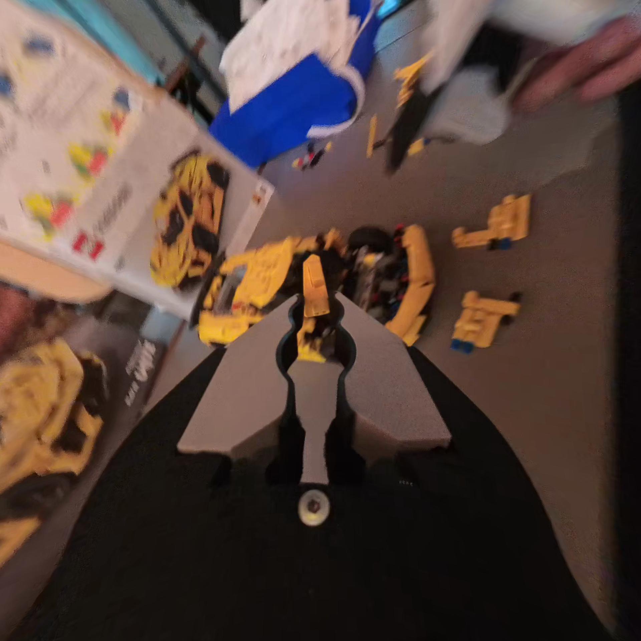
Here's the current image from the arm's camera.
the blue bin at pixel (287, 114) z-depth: 45.0 centimetres
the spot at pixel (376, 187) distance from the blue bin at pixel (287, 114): 25.4 centimetres
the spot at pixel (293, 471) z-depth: 22.5 centimetres
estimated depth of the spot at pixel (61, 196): 34.4 centimetres
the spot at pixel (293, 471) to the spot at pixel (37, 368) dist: 35.0 centimetres
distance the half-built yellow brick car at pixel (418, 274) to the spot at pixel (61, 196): 44.7 centimetres
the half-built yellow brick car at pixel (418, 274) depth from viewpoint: 19.7 centimetres
